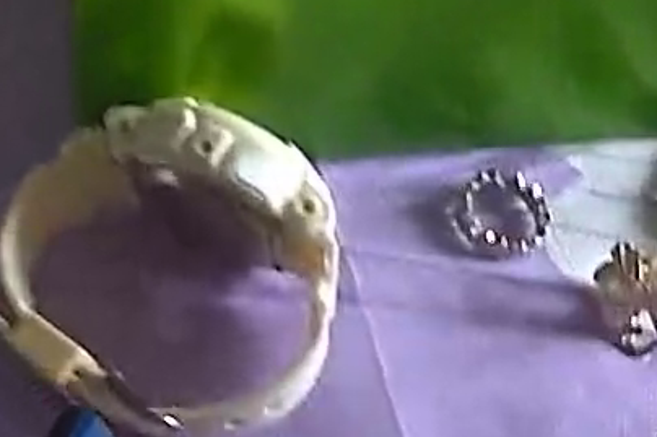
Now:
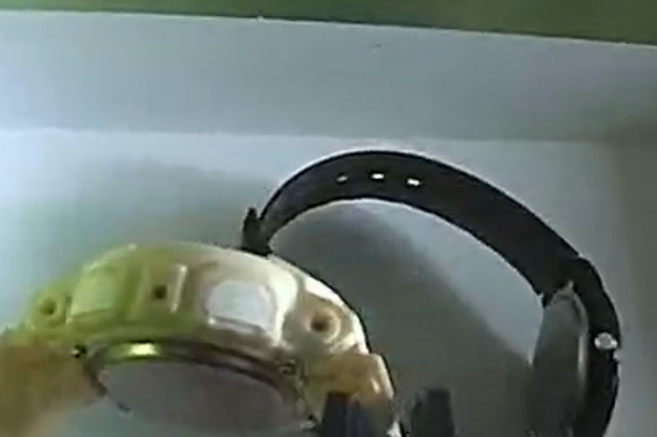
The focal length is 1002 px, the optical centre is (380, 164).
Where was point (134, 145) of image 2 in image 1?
out of view
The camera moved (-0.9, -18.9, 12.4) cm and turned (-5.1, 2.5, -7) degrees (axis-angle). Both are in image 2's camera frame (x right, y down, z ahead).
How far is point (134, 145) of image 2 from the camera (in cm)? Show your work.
In image 1: out of view, so can't triangulate
Estimated depth ~ 19.2 cm
